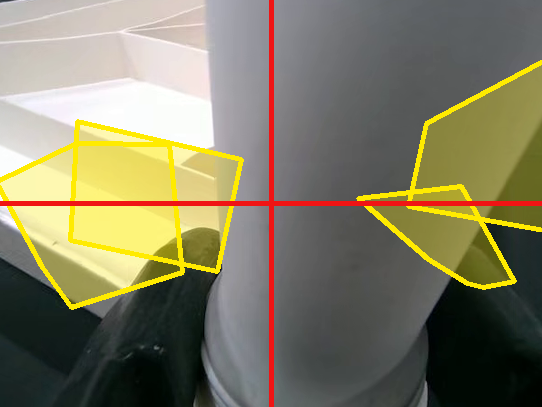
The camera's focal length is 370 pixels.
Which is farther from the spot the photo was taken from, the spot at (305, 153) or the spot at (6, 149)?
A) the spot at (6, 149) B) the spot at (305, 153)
A
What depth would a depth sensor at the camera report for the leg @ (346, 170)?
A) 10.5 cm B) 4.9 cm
B
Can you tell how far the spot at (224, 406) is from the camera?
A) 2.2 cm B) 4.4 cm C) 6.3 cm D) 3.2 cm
C
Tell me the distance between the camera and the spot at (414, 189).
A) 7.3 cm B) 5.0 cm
B
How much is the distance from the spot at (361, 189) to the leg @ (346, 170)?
0.4 cm
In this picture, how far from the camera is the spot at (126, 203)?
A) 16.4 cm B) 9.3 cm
A
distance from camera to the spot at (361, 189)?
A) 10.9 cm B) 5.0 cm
B
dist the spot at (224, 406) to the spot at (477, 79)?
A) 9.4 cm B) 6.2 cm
B
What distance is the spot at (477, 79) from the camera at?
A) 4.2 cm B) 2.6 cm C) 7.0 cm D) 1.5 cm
A
